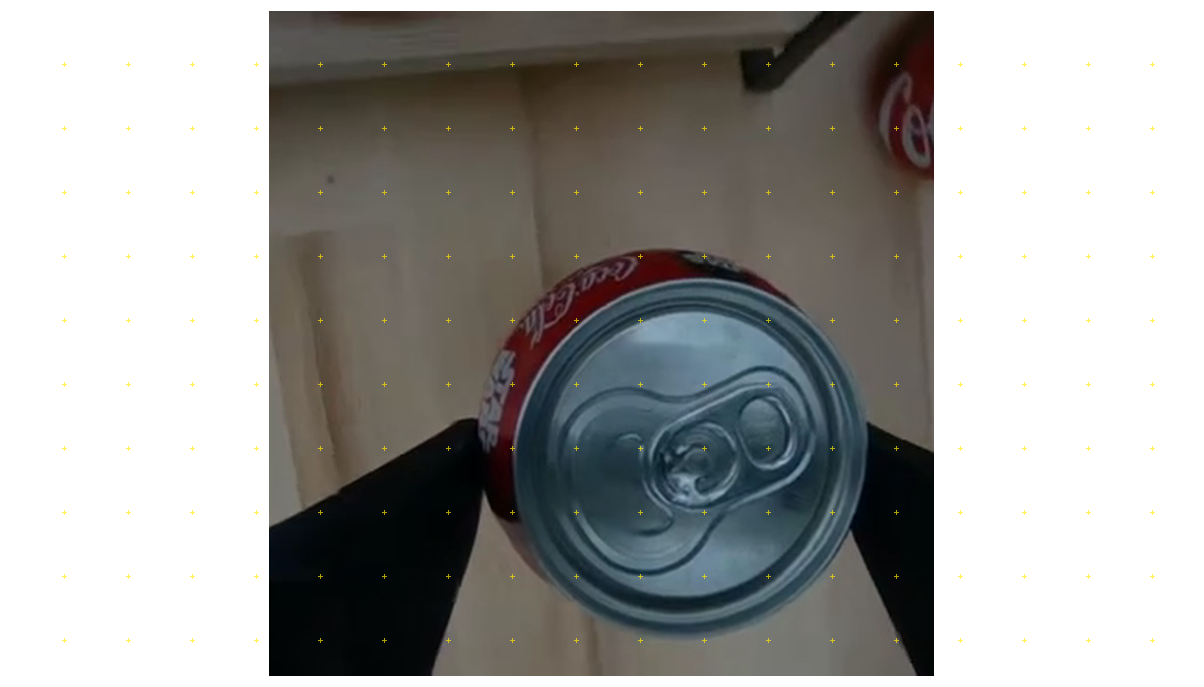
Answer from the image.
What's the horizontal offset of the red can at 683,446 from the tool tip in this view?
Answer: right 1 mm
